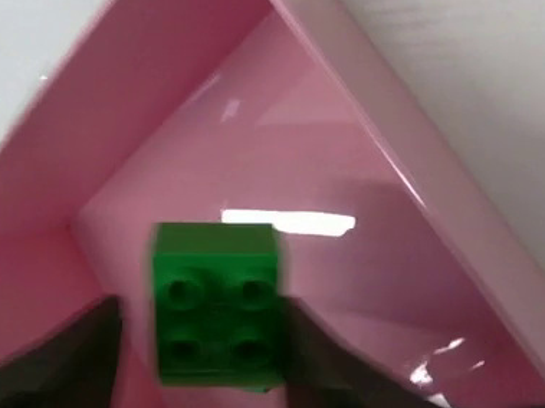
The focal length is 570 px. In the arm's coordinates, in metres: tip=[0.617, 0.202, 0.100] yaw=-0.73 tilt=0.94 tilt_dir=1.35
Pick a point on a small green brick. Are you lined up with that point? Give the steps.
Small green brick: at (219, 315)
Where the gripper would land, going straight down: (313, 274)
Gap right in the image: about 0.016 m (as if seen from straight overhead; perspective puts the point's pixel left of the landing spot)
Gap up in the image: about 0.002 m
Image right, in the arm's axes = (cos(yaw), sin(yaw)) = (cos(-0.73), sin(-0.73)) = (0.745, -0.667)
Image up, in the arm's axes = (-sin(yaw), cos(yaw)) = (0.667, 0.745)
Move = gap right * image right + gap up * image up = 0.016 * (0.745, -0.667) + 0.002 * (0.667, 0.745) = (0.013, -0.009) m
Target = tip + move = (0.617, 0.202) + (0.013, -0.009) = (0.630, 0.193) m
Distance to move = sqrt(0.013^2 + (-0.009)^2) = 0.016 m
Lined up (within 0.02 m)? 0.016 < 0.02, so yes
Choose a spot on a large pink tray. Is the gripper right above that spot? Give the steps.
Large pink tray: at (226, 95)
Where the gripper would land, going straight down: (313, 274)
Gap right in the image: about -0.036 m
Gap up in the image: about 0.067 m
Image right, in the arm's axes = (cos(yaw), sin(yaw)) = (cos(-0.73), sin(-0.73)) = (0.745, -0.667)
Image up, in the arm's axes = (-sin(yaw), cos(yaw)) = (0.667, 0.745)
Move = gap right * image right + gap up * image up = -0.036 * (0.745, -0.667) + 0.067 * (0.667, 0.745) = (0.018, 0.074) m
Target = tip + move = (0.617, 0.202) + (0.018, 0.074) = (0.635, 0.276) m
Distance to move = sqrt(0.018^2 + 0.074^2) = 0.076 m
Lined up (within 0.02 m)? 0.076 >= 0.02, so no
